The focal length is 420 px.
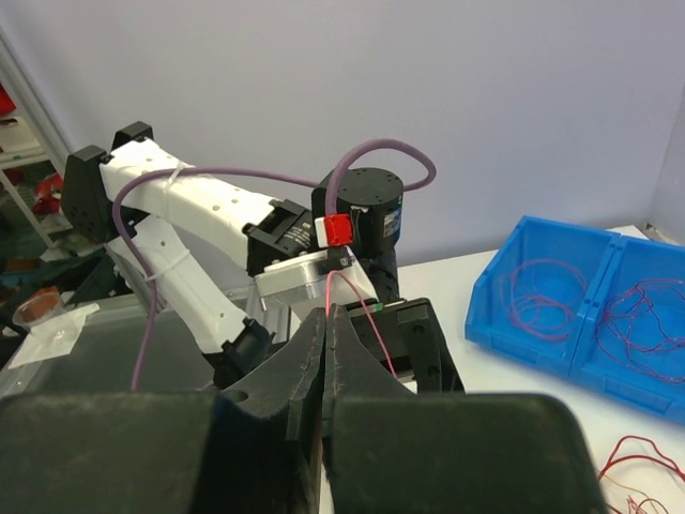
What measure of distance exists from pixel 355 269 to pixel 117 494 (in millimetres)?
275

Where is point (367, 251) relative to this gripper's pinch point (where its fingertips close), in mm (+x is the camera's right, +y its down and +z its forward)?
(23, -26, 184)

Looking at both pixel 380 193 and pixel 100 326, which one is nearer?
pixel 380 193

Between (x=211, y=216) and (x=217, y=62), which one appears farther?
(x=217, y=62)

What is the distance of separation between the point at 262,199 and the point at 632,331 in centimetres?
58.5

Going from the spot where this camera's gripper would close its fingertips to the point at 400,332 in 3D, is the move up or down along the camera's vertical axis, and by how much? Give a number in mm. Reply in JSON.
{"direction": "down", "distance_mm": 28}

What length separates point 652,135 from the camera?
29.49 inches

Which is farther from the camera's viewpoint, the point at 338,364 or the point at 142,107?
the point at 142,107

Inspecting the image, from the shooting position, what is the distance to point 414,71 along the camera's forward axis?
659mm

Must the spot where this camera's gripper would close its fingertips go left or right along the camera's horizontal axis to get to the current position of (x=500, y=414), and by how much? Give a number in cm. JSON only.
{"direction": "right", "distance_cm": 1.7}

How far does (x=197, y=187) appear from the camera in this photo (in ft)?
1.330

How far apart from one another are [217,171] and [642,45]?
0.685 metres

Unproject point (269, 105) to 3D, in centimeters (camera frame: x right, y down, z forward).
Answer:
(-12.1, -24.7, 67.3)

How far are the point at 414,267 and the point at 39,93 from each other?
688 millimetres

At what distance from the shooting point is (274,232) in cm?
38.5

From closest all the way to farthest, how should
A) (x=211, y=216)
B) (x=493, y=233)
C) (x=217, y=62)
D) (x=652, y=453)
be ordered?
1. (x=211, y=216)
2. (x=652, y=453)
3. (x=217, y=62)
4. (x=493, y=233)

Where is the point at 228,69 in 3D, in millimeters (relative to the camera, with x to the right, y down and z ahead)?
(-175, -288, 634)

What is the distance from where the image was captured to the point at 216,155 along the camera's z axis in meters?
0.717

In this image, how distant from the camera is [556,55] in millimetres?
658

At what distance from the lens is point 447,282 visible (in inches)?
31.62

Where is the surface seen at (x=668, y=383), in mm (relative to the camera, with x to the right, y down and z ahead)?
(434, 166, 560)

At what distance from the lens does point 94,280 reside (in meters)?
2.007

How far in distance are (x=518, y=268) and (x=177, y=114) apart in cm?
63.0

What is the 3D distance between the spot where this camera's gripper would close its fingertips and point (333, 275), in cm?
13.5

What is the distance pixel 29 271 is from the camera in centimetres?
223.1

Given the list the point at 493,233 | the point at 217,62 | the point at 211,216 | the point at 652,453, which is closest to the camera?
the point at 211,216

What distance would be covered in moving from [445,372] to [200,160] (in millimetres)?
580
